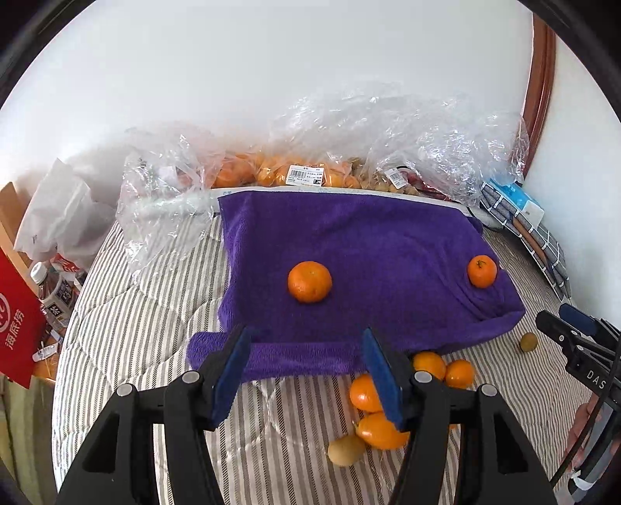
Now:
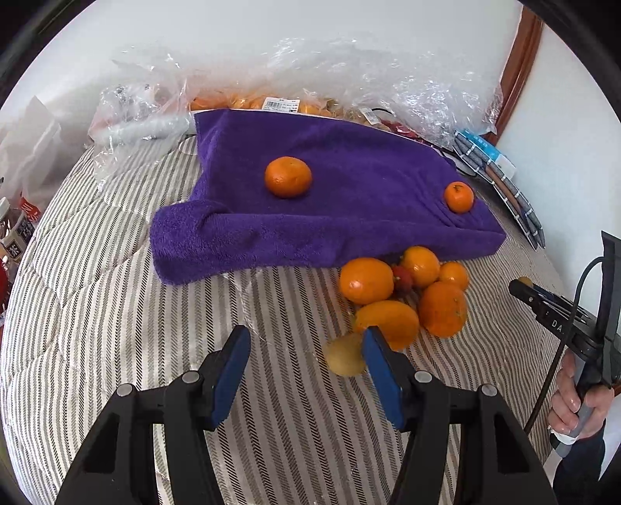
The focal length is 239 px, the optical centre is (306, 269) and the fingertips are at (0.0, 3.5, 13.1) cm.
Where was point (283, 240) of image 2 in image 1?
[301, 361]
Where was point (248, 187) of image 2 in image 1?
[273, 293]
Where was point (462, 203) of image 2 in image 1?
[485, 280]
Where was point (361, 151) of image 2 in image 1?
[385, 228]
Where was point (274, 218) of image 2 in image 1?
[296, 346]
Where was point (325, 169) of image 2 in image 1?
[347, 260]
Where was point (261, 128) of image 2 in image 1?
[284, 216]
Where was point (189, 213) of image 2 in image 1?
[220, 344]
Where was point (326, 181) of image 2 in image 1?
[348, 276]
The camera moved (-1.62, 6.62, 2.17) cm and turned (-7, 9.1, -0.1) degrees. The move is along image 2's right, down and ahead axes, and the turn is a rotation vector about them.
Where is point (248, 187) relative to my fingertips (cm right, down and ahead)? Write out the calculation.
Same point in image 1: (273, 293)
Lens distortion: too large to triangulate
Depth by eye ≈ 19.7 cm
Right of the camera ≈ -5.1 cm
Down from the camera ≈ -7.2 cm
Offset = (right, down, depth) - fingertips = (-5.1, -7.2, 19.7) - (0.0, 3.5, 13.1) = (-5.1, -10.7, 6.6) cm
Between the fingers? no
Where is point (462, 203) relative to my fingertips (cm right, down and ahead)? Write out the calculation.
Same point in image 1: (485, 280)
Lens distortion: too large to triangulate
Depth by eye ≈ 24.9 cm
Right of the camera ≈ 19.9 cm
Down from the camera ≈ -8.3 cm
Offset = (right, down, depth) - fingertips = (19.9, -8.3, 24.9) - (0.0, 3.5, 13.1) = (19.9, -11.8, 11.8) cm
Between the fingers? no
